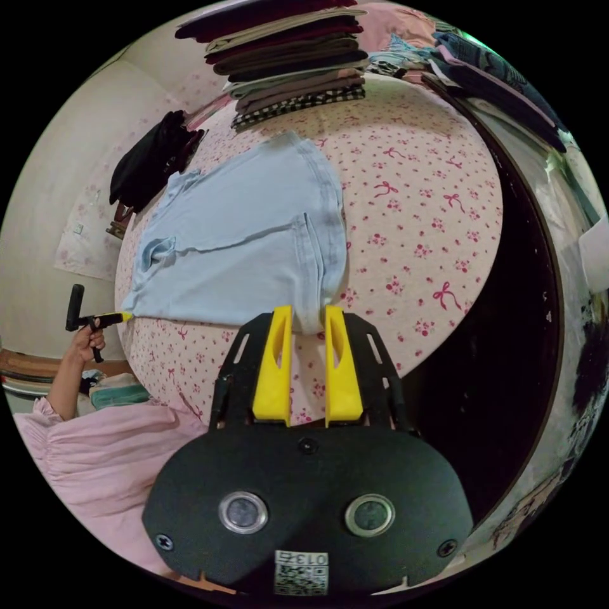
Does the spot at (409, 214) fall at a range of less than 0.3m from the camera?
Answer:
yes
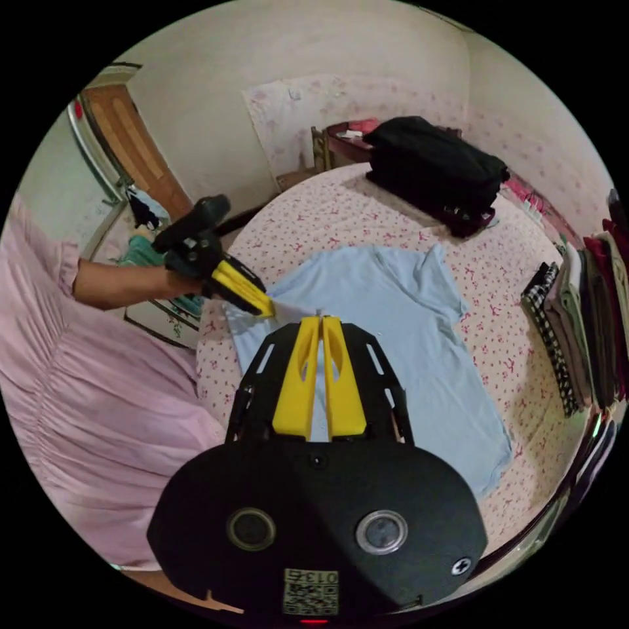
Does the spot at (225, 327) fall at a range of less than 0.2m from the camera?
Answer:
no
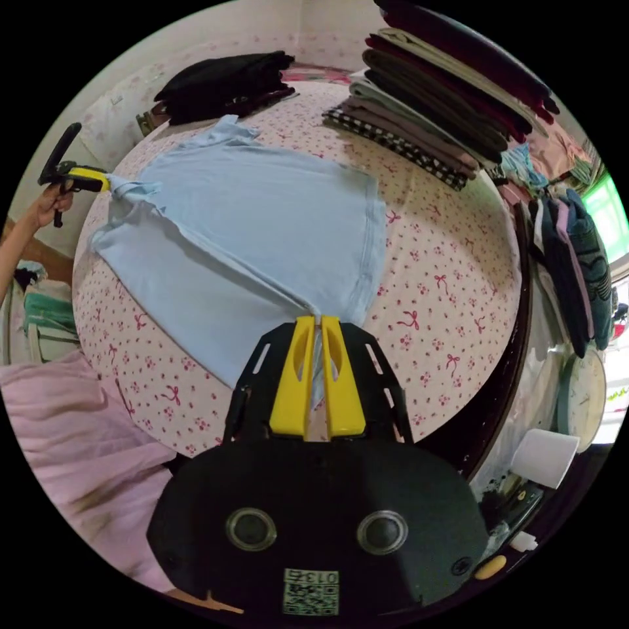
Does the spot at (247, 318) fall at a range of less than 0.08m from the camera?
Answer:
no
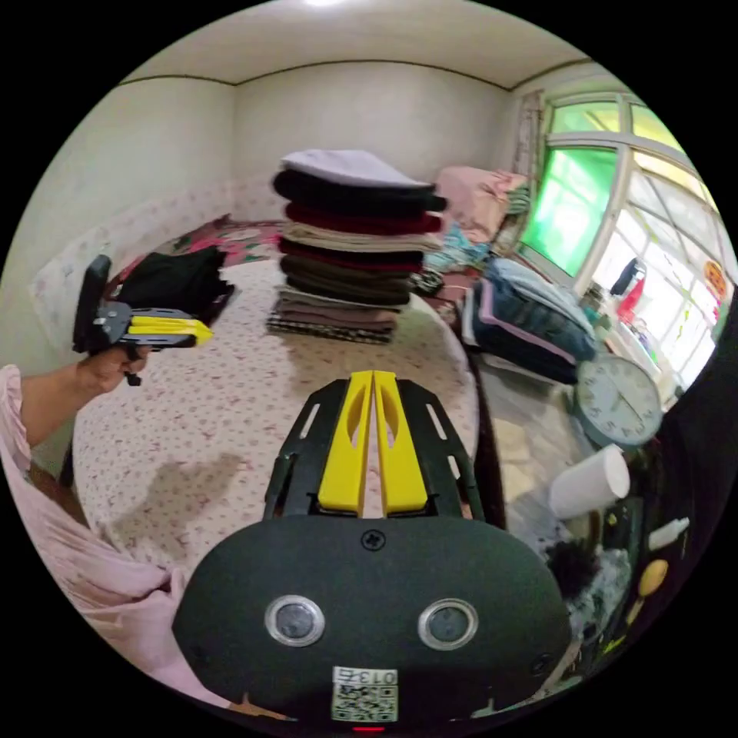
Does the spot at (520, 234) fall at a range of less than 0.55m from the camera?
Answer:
no
